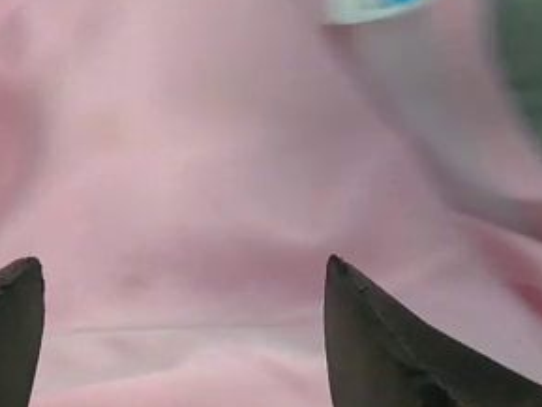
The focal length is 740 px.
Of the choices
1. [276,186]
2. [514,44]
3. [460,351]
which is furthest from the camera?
[276,186]

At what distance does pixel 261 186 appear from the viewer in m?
0.204

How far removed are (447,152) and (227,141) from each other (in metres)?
0.057

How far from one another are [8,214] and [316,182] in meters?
0.092

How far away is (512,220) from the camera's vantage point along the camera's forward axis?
0.200m

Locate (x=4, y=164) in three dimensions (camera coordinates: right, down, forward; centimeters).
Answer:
(-7.8, -1.2, 20.9)

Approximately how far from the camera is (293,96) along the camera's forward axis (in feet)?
0.633

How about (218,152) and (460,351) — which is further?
(218,152)

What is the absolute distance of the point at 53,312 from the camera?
0.228 metres

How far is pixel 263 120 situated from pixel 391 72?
0.035 metres

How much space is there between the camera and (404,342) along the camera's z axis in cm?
10.0

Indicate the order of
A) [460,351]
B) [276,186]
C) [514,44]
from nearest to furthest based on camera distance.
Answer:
1. [460,351]
2. [514,44]
3. [276,186]

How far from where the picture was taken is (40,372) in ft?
0.781

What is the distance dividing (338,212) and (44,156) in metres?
0.085

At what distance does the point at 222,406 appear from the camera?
0.771 ft

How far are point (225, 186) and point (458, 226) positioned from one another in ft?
0.208

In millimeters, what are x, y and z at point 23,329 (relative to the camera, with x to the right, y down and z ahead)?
(-44, 23, 129)

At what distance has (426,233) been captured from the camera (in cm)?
20.4

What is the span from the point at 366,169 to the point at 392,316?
0.300 ft

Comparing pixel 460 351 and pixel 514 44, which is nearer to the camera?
pixel 460 351

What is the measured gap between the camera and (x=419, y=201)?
0.201 metres

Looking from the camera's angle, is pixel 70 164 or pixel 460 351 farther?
pixel 70 164

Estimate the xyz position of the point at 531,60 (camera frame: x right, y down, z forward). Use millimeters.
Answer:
(63, -35, 184)
